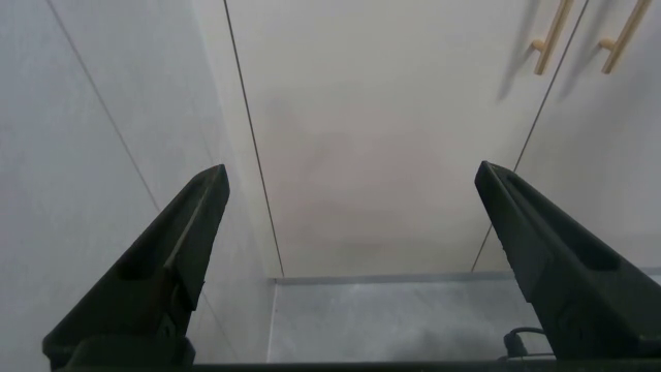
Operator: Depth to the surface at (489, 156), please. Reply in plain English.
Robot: The surface at (489, 156) appears at a camera distance of 0.570 m.
